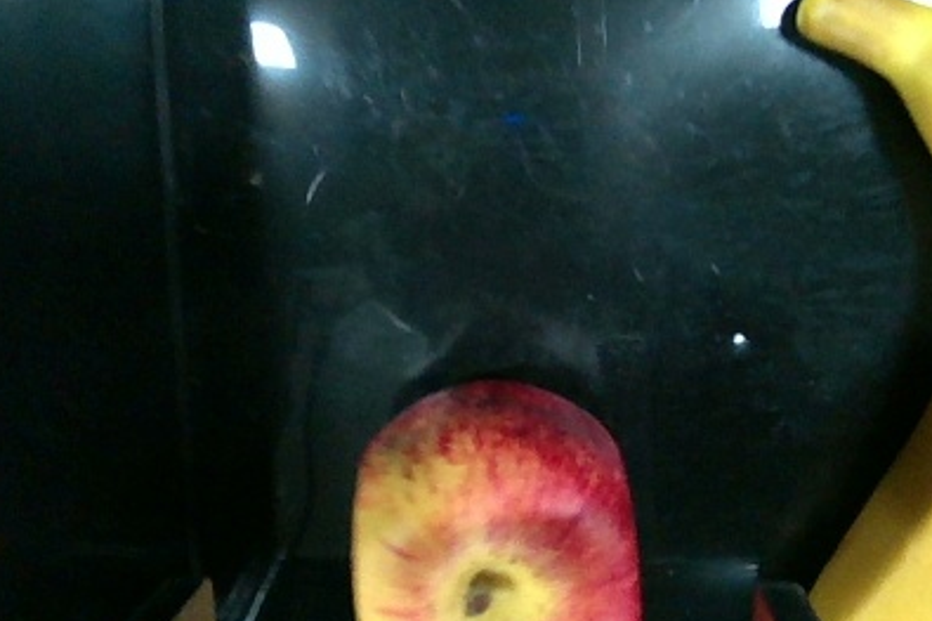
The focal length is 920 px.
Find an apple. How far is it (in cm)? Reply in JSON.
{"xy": [499, 548], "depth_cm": 18.8}
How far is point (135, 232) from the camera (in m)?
0.222
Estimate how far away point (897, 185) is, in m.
0.235
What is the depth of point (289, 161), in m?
0.235
